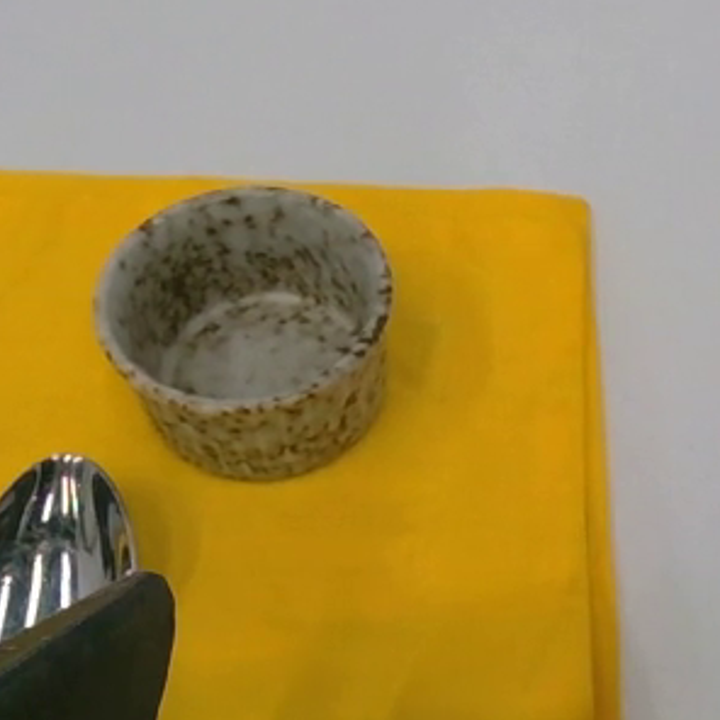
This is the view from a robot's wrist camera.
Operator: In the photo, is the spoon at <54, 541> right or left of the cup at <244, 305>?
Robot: Left
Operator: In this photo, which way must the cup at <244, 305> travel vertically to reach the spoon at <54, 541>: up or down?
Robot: Down
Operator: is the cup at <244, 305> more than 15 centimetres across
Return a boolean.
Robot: False
